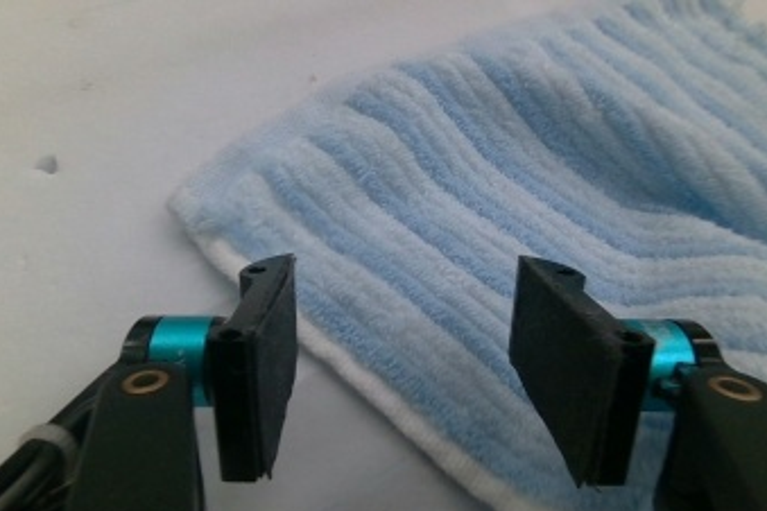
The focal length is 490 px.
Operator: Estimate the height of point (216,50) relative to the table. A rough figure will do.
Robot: Its height is 0 cm.
